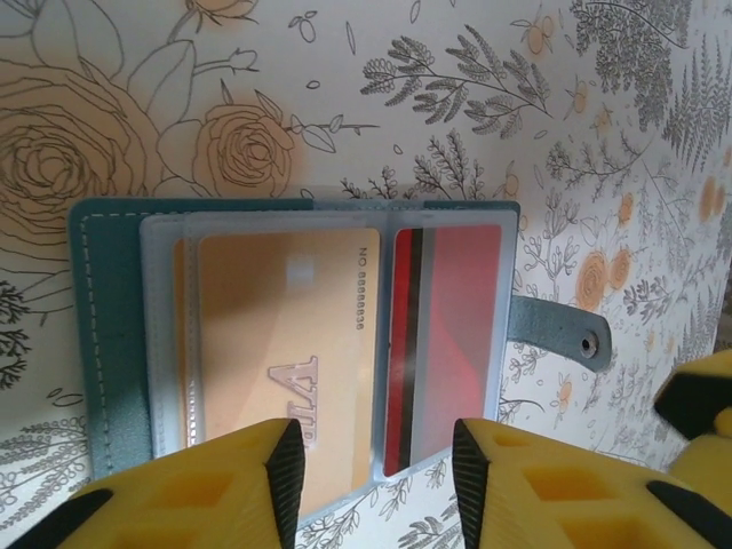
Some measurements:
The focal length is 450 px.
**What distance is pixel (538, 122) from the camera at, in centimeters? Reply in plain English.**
The distance between the lens and pixel (538, 122) is 19.6 centimeters.

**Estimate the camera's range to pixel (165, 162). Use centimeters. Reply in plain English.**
The z-distance from the camera to pixel (165, 162) is 10.1 centimeters.

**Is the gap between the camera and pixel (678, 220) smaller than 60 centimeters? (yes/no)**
yes

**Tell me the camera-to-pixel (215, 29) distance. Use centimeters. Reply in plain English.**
Looking through the camera, pixel (215, 29) is about 10.3 centimeters away.

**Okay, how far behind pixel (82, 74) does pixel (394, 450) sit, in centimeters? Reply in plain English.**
From the camera, pixel (394, 450) is more distant than pixel (82, 74) by 6.6 centimeters.

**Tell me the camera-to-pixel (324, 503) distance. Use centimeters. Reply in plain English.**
The z-distance from the camera to pixel (324, 503) is 13.8 centimeters.

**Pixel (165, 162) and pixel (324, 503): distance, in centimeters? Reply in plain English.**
Measured in 3D, the distance from pixel (165, 162) to pixel (324, 503) is 10.9 centimeters.

